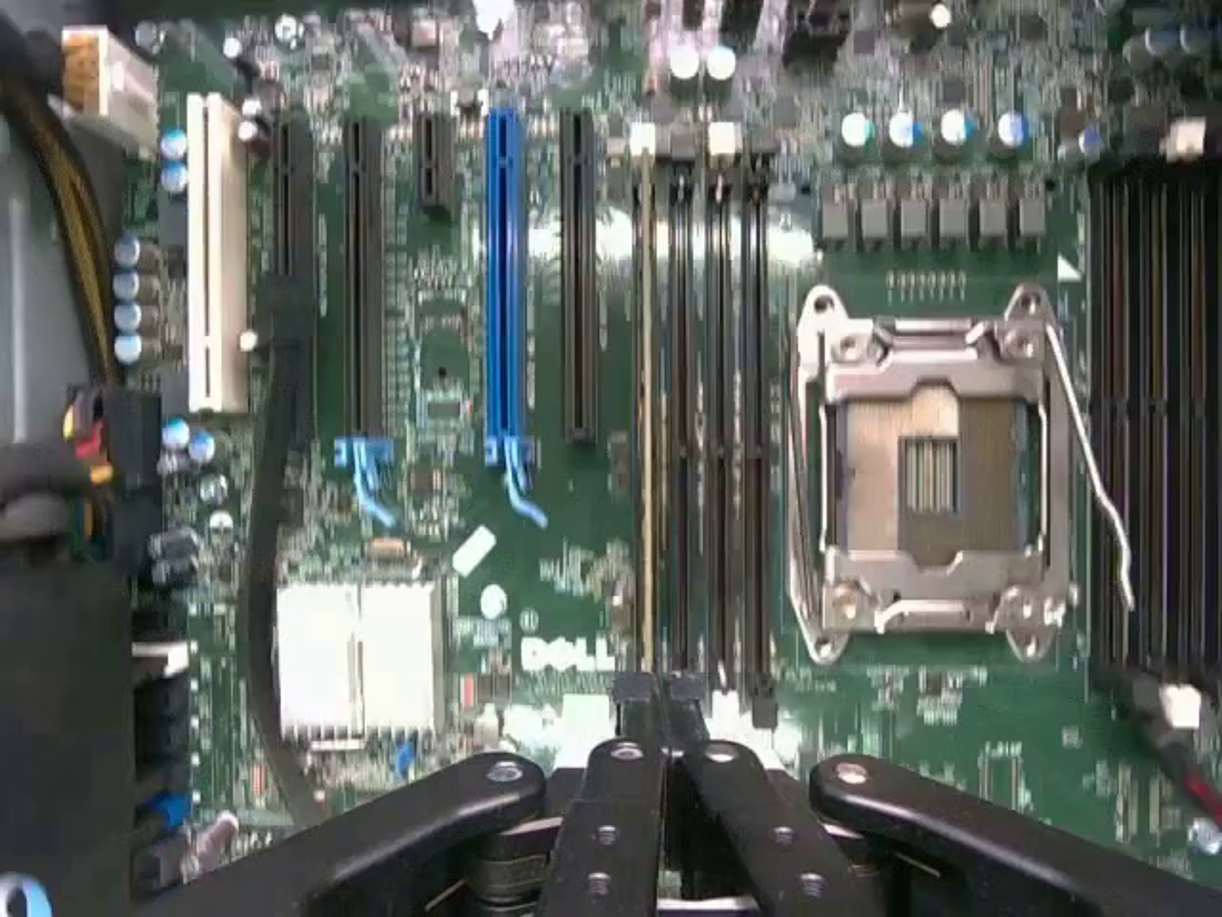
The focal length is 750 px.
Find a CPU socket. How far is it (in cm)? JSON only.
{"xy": [930, 480], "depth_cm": 20.4}
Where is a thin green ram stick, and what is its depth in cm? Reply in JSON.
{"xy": [644, 383], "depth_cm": 20.9}
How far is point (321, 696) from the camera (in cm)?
20.8
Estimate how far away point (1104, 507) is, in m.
0.19
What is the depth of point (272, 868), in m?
0.08
